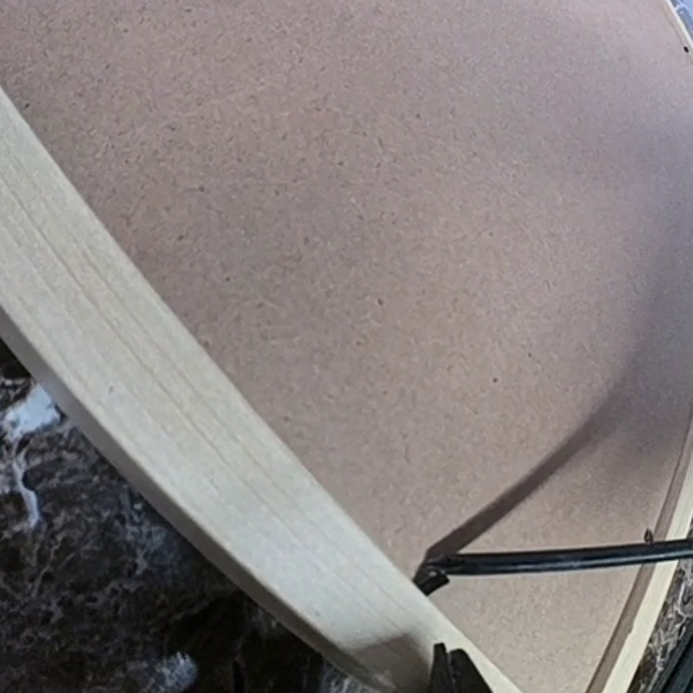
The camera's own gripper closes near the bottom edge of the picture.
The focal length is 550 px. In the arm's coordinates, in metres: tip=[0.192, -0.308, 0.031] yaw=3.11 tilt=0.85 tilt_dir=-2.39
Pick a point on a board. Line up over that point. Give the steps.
Board: pixel (438, 222)
Going straight down, the gripper lands at: (378, 675)
Error right in the picture ≈ 0.020 m
Error up in the picture ≈ 0.092 m
Picture right, in the arm's axes = (cos(yaw), sin(yaw)) = (cos(3.11), sin(3.11)) = (-1.000, 0.032)
Picture up, in the arm's axes = (-sin(yaw), cos(yaw)) = (-0.032, -1.000)
Move = error right × picture right + error up × picture up = 0.020 × (-1.000, 0.032) + 0.092 × (-0.032, -1.000) = (-0.023, -0.091) m
Goal = tip + move = (0.192, -0.308) + (-0.023, -0.091) = (0.169, -0.399) m
Length of the move = √((-0.023)² + (-0.091)²) = 0.094 m
Lined up to begin with (within 0.02 m)? 0.094 ≥ 0.02, so no
